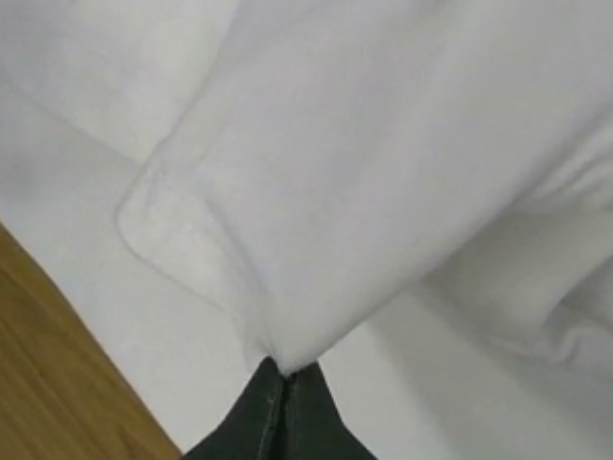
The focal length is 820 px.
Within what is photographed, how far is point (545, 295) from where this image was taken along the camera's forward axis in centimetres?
14.7

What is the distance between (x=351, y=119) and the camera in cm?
14.1

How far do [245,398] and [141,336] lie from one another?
4.40 inches

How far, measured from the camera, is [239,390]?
211 millimetres

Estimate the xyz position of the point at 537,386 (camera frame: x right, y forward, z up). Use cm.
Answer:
(4.7, 16.4, -3.2)

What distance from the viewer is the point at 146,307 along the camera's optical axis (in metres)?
0.225

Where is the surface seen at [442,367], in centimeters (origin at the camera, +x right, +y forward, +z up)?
(3.0, 17.8, -3.0)

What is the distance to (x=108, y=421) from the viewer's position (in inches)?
10.45

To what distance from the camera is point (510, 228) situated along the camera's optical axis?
15.0cm

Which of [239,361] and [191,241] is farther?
[239,361]

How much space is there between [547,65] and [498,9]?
1.2 centimetres

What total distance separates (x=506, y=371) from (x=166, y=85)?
9.9cm

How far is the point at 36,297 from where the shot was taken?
0.880 ft

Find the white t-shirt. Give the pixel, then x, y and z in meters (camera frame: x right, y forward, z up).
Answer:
[380,160], at (0.013, 0.139, 0.012)

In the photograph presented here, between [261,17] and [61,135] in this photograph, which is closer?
[261,17]

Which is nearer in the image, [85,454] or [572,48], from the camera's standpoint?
[572,48]

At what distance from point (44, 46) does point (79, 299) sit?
2.88 inches

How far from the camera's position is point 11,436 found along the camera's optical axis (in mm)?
310
